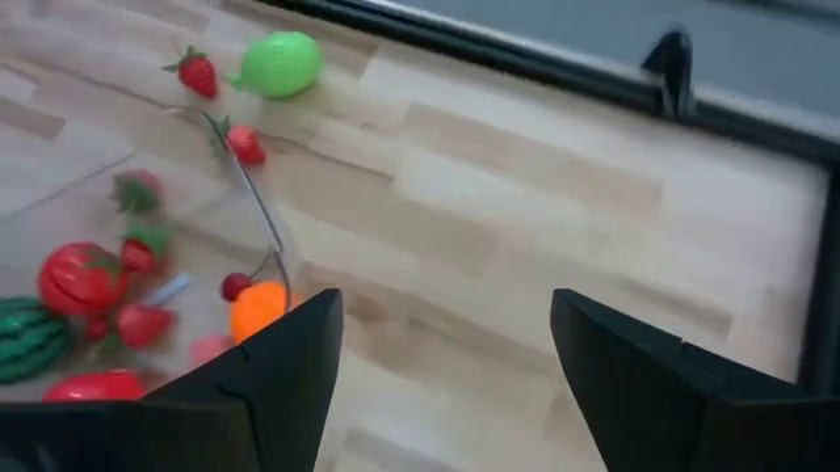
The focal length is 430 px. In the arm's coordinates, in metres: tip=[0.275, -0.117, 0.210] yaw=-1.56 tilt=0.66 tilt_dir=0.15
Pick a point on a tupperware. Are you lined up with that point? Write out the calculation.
Tupperware: at (256, 197)
Spot straight below the gripper: (465, 345)
Error right in the picture ~ -0.174 m
Error up in the picture ~ 0.124 m
Picture right, in the arm's axes = (cos(yaw), sin(yaw)) = (cos(-1.56), sin(-1.56)) = (0.011, -1.000)
Picture up, in the arm's axes = (-sin(yaw), cos(yaw)) = (1.000, 0.011)
Move = error right * picture right + error up * picture up = -0.174 * (0.011, -1.000) + 0.124 * (1.000, 0.011) = (0.122, 0.175) m
Goal = tip + move = (0.275, -0.117) + (0.122, 0.175) = (0.397, 0.058) m
Length of the move = sqrt(0.122**2 + 0.175**2) = 0.213 m
Lined up (within 0.02 m)? 0.213 >= 0.02, so no
